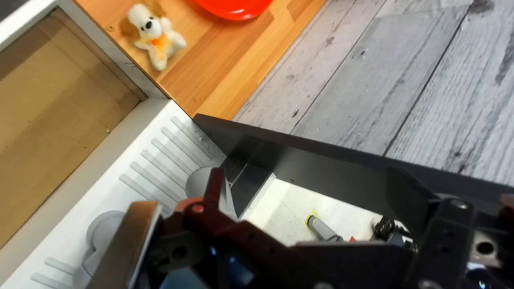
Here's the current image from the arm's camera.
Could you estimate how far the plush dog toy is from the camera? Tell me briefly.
12.0 inches, roughly.
